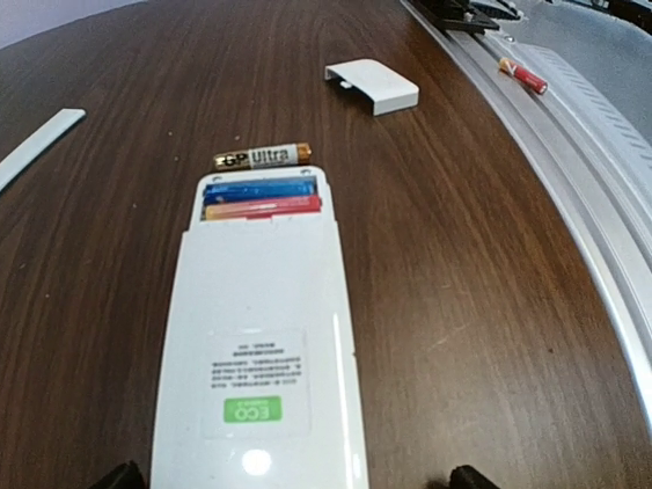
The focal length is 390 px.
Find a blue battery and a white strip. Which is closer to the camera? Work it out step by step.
Blue battery: at (236, 191), depth ≈ 14.6 cm
White strip: at (64, 121), depth ≈ 22.4 cm
Comparison: 14.6 < 22.4
Closer to the camera: blue battery
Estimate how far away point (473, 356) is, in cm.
11.8
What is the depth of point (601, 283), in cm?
12.9
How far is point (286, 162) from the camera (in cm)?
17.0
